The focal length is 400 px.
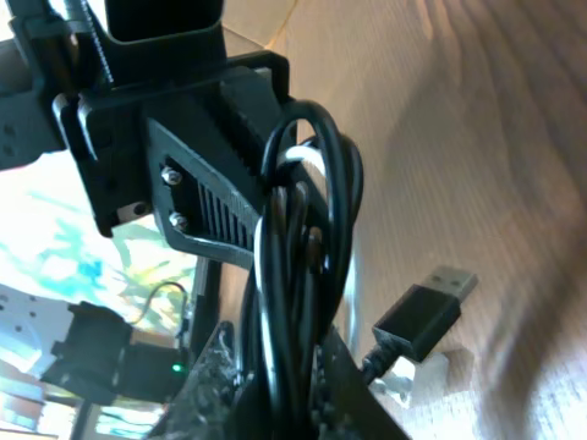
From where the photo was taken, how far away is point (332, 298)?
96mm

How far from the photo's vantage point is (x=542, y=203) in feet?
0.55

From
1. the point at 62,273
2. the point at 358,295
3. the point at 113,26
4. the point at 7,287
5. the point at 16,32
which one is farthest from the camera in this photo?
the point at 62,273

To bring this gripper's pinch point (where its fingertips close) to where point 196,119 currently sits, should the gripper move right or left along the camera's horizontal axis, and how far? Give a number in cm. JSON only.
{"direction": "left", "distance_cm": 2.6}

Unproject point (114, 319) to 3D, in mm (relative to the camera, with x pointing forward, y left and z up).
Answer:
(439, 206, -114)

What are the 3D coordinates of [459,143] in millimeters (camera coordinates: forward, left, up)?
(222, -89, 41)

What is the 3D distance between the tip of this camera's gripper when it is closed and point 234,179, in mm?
57

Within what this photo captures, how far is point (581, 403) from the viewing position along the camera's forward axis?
13.4 cm

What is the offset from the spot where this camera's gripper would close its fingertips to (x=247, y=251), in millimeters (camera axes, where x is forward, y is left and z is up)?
(41, 8, 24)

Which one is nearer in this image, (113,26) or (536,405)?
(113,26)

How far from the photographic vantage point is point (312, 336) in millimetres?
83

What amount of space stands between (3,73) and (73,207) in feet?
3.23

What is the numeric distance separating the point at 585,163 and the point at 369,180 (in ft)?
0.47

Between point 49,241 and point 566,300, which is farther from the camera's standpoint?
point 49,241

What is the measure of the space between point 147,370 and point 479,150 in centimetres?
40.1

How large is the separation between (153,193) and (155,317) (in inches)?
50.02

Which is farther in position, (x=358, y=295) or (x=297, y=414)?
(x=358, y=295)

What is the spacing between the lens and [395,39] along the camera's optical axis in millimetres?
322

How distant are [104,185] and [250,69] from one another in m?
0.07

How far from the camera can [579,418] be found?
0.439ft

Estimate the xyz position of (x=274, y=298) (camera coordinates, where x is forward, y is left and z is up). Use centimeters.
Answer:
(8.2, 0.4, -1.6)

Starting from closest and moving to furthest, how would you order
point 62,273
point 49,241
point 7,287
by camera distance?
point 7,287 → point 49,241 → point 62,273

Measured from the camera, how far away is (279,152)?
12.6 cm

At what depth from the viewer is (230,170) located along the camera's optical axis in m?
0.13

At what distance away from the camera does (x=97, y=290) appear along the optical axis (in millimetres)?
1327

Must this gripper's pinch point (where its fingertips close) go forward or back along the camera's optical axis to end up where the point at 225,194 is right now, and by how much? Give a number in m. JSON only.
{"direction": "forward", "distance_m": 0.031}

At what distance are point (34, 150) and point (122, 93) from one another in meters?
0.11
